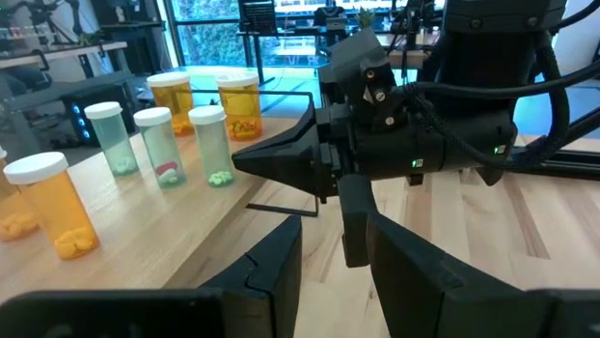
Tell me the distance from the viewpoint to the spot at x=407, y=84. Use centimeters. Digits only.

19.0

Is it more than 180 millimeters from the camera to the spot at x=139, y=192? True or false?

true

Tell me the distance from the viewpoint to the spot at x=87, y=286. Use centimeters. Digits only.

16.7

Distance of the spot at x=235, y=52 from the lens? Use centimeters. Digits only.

446.4

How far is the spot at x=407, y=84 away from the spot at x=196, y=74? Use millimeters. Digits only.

4850

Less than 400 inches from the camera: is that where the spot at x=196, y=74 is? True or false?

true

